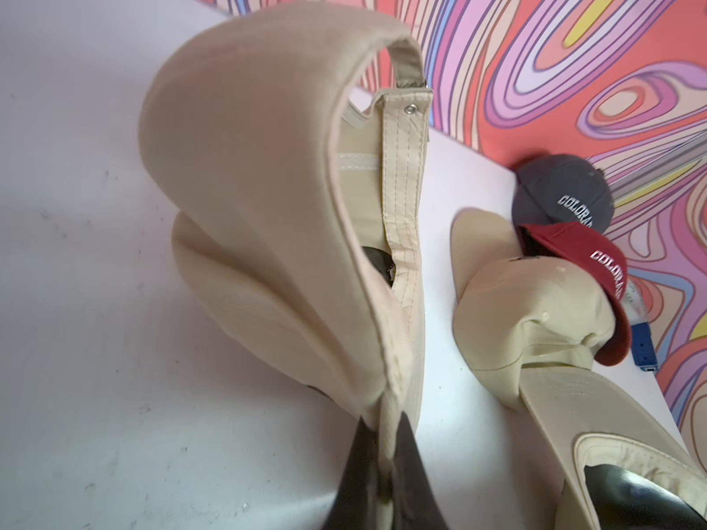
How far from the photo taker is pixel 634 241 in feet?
2.158

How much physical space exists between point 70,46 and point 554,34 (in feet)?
1.740

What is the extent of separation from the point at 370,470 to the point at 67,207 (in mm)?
218

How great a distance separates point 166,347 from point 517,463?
1.047 ft

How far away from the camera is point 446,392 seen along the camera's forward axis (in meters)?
0.272

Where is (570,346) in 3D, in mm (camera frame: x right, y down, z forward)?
(222, 78, 285)

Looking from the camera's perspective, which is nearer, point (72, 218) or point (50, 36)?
point (72, 218)

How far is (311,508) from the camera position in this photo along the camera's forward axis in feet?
0.611

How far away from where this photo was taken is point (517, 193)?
0.535 meters

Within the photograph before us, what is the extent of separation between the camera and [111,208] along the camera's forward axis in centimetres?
19.7

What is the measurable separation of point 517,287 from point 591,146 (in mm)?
515

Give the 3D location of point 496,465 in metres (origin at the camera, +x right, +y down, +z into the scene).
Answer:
(0.135, 0.175, 0.268)

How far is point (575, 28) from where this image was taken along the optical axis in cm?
38.3

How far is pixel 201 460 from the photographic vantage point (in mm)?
171

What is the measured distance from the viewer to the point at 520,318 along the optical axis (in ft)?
0.847

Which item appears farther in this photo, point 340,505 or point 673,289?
point 673,289

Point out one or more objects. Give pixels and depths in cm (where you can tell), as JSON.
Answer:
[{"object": "upturned beige cap", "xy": [252, 183]}, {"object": "strap", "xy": [405, 183], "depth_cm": 21.9}]

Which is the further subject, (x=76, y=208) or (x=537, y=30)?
(x=537, y=30)
